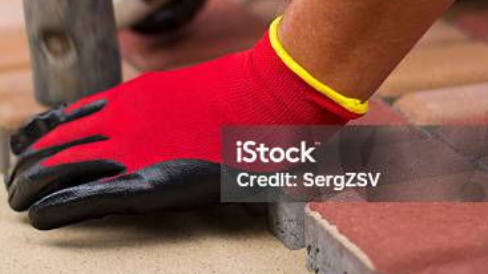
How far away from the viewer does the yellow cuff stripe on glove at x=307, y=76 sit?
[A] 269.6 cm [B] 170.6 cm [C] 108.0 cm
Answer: C
